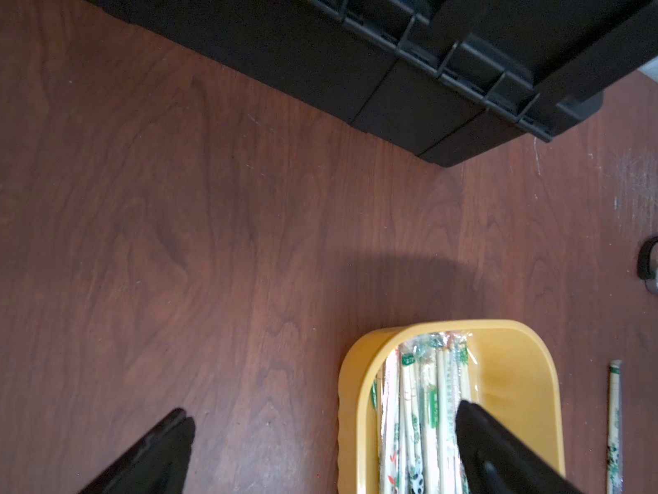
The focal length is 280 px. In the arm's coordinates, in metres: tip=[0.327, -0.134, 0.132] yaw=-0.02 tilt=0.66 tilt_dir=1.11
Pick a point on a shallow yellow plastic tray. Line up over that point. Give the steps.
Shallow yellow plastic tray: pixel (512, 367)
Where the gripper would land: (277, 344)
Offset right in the picture ≈ 0.183 m
Offset up in the picture ≈ -0.020 m
Picture right, in the arm's axes = (cos(yaw), sin(yaw)) = (cos(-0.02), sin(-0.02)) = (1.000, -0.020)
Picture up, in the arm's axes = (-sin(yaw), cos(yaw)) = (0.020, 1.000)
Move = offset right × picture right + offset up × picture up = 0.183 × (1.000, -0.020) + (-0.020) × (0.020, 1.000) = (0.183, -0.024) m
Goal = tip + move = (0.327, -0.134) + (0.183, -0.024) = (0.510, -0.158) m
Distance to move = √(0.183² + (-0.024)²) = 0.185 m
Lined up before the move (within 0.02 m)? 0.185 ≥ 0.02, so no
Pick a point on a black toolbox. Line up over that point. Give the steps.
Black toolbox: pixel (448, 76)
Where the gripper would land: (277, 344)
Offset right in the picture ≈ 0.072 m
Offset up in the picture ≈ 0.144 m
Picture right, in the arm's axes = (cos(yaw), sin(yaw)) = (cos(-0.02), sin(-0.02)) = (1.000, -0.020)
Picture up, in the arm's axes = (-sin(yaw), cos(yaw)) = (0.020, 1.000)
Move = offset right × picture right + offset up × picture up = 0.072 × (1.000, -0.020) + 0.144 × (0.020, 1.000) = (0.075, 0.143) m
Goal = tip + move = (0.327, -0.134) + (0.075, 0.143) = (0.402, 0.009) m
Distance to move = √(0.075² + 0.143²) = 0.161 m
Lined up before the move (within 0.02 m)? 0.161 ≥ 0.02, so no
